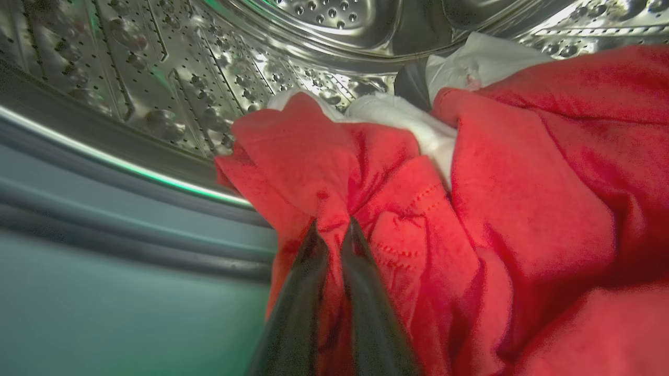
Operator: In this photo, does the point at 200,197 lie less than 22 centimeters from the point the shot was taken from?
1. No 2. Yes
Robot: 2.
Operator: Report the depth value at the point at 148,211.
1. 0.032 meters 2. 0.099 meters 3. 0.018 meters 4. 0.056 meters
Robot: 2.
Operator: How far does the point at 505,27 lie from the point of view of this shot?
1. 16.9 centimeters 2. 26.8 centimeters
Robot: 2.
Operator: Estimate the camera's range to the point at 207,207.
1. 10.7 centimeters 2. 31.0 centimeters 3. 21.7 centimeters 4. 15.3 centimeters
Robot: 1.
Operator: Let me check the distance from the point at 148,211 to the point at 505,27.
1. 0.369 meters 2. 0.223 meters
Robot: 1.
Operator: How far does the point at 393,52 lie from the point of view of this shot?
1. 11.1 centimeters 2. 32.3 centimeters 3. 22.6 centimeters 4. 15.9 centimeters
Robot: 2.
